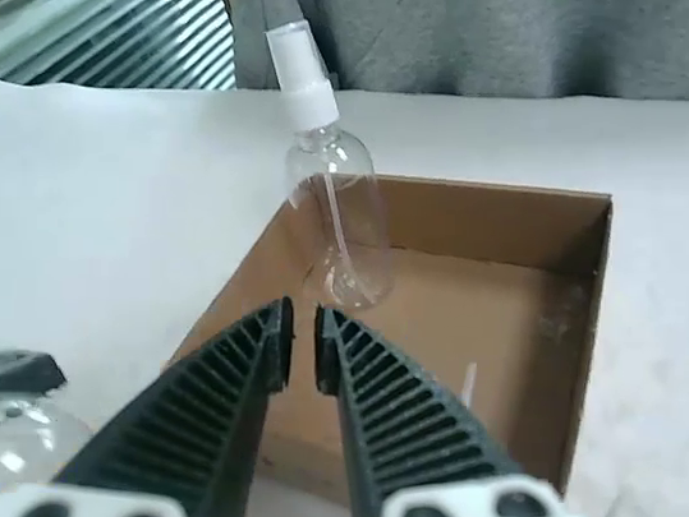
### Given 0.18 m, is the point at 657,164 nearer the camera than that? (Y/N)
N.

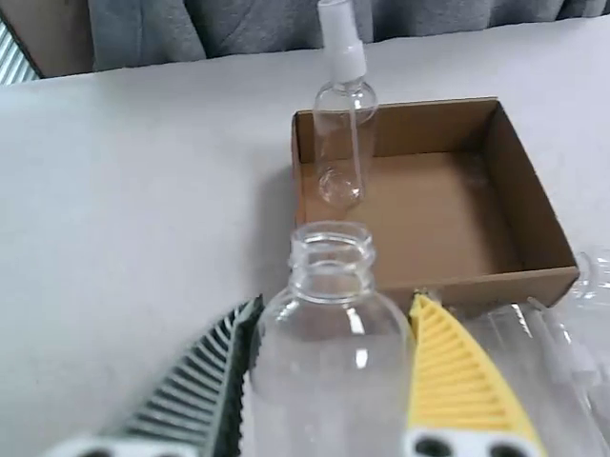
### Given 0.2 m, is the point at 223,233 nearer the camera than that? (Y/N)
N.

